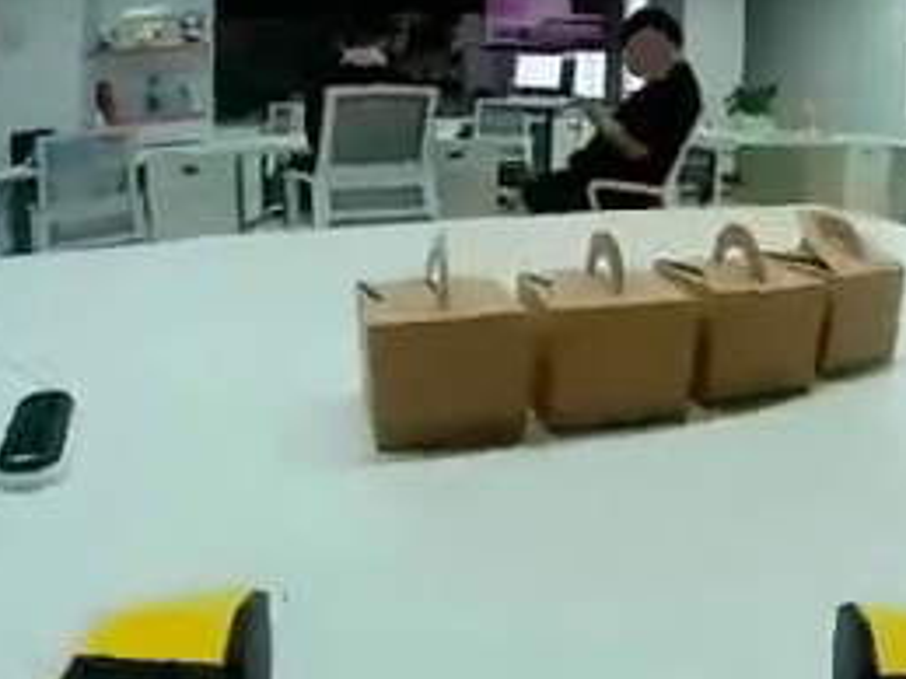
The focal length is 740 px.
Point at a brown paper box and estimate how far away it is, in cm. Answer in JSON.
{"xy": [613, 365], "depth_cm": 46.3}
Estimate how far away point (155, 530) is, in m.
0.332
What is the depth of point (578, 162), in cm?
278.0
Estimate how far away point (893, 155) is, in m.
4.527
